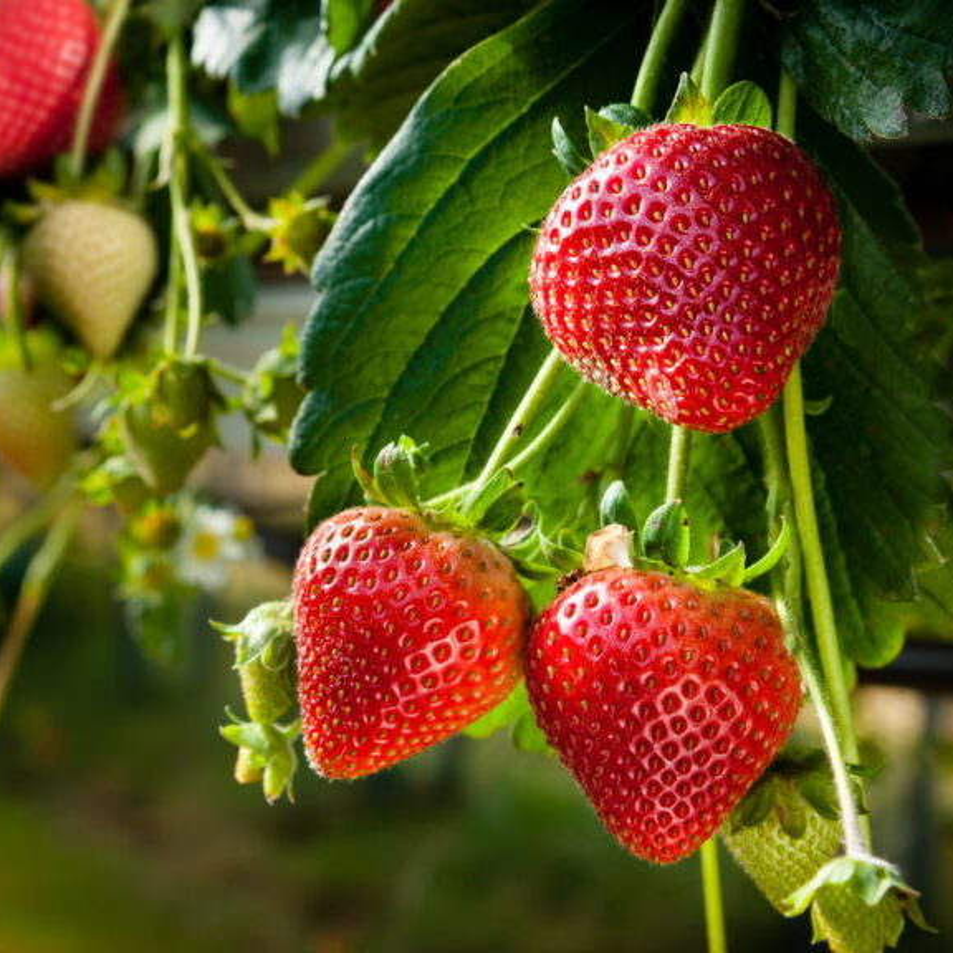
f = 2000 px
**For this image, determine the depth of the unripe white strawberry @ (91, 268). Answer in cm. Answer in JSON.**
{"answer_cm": 39.2}

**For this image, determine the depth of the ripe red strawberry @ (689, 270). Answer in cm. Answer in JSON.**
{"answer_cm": 26.4}

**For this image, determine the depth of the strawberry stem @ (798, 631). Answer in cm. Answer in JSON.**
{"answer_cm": 26.9}

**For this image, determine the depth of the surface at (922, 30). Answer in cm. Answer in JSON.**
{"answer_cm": 28.8}

